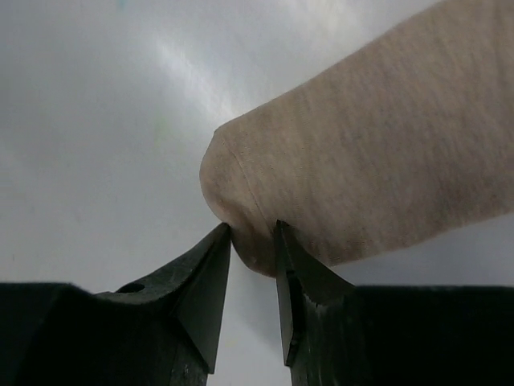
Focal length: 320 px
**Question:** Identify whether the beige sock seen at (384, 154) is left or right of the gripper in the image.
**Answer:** It's right for the beige sock.

